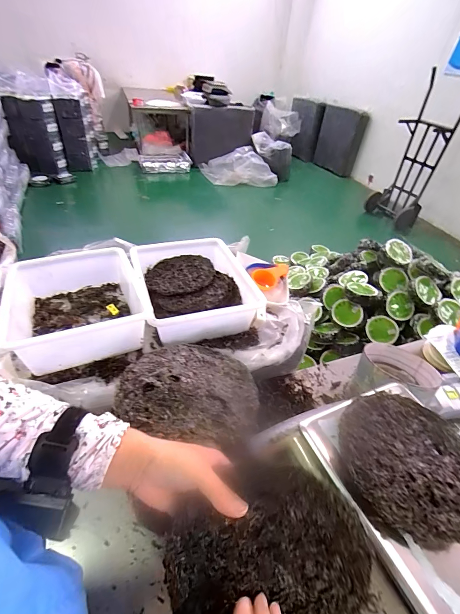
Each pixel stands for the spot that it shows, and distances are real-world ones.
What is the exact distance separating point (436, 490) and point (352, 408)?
13.9cm

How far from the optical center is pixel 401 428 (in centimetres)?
47.8

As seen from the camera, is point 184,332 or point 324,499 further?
point 184,332

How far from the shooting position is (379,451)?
1.444ft

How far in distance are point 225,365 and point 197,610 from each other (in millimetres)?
288

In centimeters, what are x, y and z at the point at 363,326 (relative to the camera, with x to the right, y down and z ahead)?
(75.0, 10.9, 171.1)

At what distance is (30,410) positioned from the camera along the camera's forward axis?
296 mm

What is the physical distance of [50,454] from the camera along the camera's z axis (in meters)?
0.28

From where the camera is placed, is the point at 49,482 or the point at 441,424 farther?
the point at 441,424

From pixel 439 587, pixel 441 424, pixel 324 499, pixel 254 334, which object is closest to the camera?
pixel 324 499

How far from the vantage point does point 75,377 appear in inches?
25.32

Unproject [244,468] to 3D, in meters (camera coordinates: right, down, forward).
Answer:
(0.014, 0.160, 0.302)

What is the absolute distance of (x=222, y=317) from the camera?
706 millimetres

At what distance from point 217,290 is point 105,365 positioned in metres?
0.33

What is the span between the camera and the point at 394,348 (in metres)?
0.89

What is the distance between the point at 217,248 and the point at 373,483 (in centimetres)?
74.0

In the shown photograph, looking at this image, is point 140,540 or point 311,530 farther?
point 140,540

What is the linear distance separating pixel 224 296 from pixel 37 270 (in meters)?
0.51

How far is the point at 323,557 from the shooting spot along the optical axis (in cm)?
29.2

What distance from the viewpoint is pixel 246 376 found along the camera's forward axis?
48.8 centimetres

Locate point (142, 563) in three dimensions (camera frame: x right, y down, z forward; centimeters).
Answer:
(-16.3, 47.7, 56.7)

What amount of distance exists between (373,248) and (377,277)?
0.43m

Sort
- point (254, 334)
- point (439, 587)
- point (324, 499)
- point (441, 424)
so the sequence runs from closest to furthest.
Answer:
1. point (324, 499)
2. point (439, 587)
3. point (441, 424)
4. point (254, 334)
